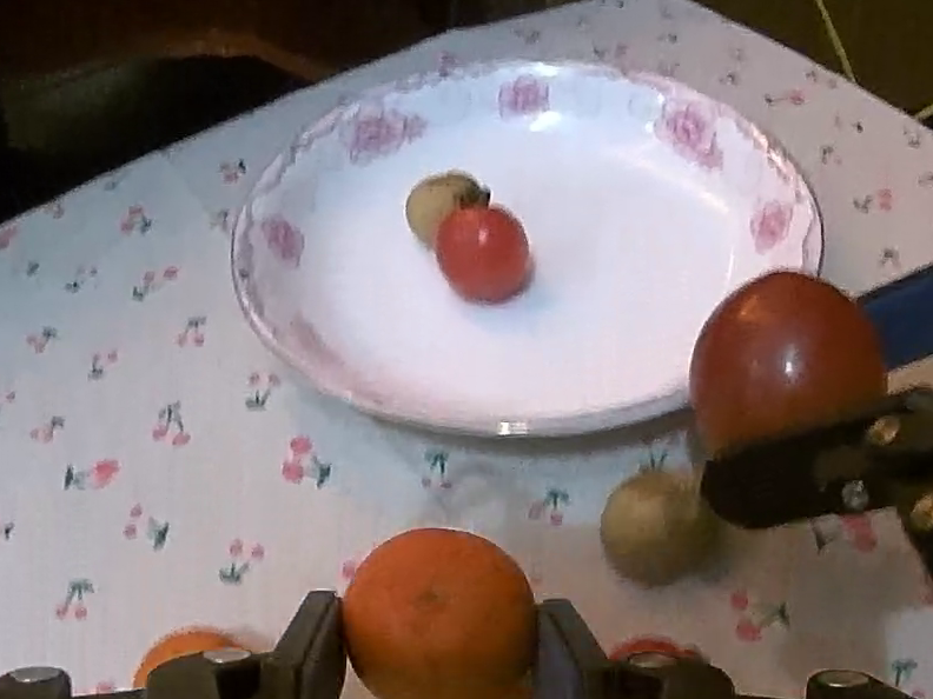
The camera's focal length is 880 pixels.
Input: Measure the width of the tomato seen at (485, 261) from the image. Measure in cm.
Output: roughly 2.8 cm
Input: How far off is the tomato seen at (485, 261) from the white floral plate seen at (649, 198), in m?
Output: roughly 0.077 m
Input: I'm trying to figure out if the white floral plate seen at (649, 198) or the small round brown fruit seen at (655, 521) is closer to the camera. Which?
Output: the small round brown fruit
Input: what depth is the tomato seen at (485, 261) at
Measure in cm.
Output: roughly 26.2 cm
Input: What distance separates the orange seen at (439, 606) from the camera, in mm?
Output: roughly 140 mm
